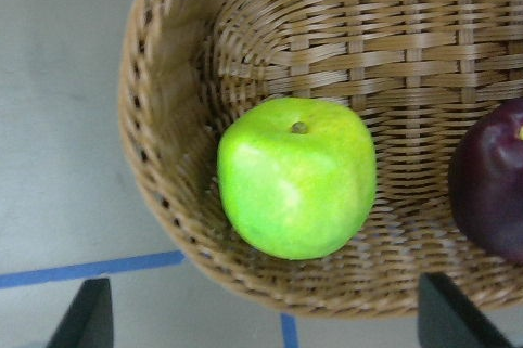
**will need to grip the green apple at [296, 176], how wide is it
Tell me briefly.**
Roughly 7.9cm.

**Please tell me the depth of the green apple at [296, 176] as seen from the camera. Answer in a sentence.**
The camera is 23.5cm from the green apple at [296, 176].

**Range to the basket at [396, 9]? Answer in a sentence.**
Its depth is about 28.5cm.

